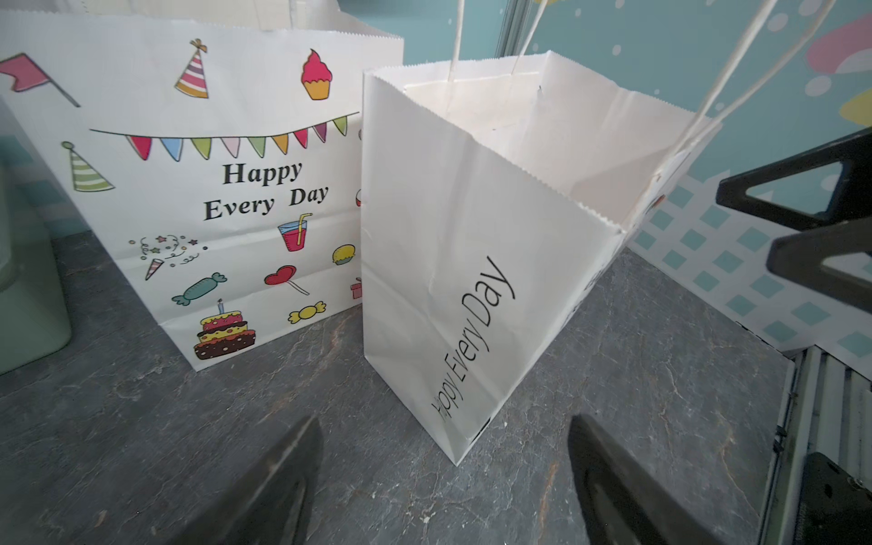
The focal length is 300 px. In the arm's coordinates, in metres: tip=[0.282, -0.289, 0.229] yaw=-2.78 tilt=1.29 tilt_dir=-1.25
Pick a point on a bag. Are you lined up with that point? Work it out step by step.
Bag: at (458, 139)
Going straight down, the gripper lands at: (400, 540)
Gap right in the picture ≈ 0.001 m
Gap up in the picture ≈ 0.098 m
Picture right, in the arm's axes = (cos(yaw), sin(yaw)) = (cos(-2.78), sin(-2.78)) = (-0.935, -0.354)
Picture up, in the arm's axes = (-sin(yaw), cos(yaw)) = (0.354, -0.935)
Move = gap right * picture right + gap up * picture up = 0.001 * (-0.935, -0.354) + 0.098 * (0.354, -0.935) = (0.034, -0.092) m
Goal = tip + move = (0.282, -0.289) + (0.034, -0.092) = (0.316, -0.381) m
Length of the move = sqrt(0.034^2 + (-0.092)^2) = 0.098 m
Lined up (within 0.02 m)? 0.098 >= 0.02, so no
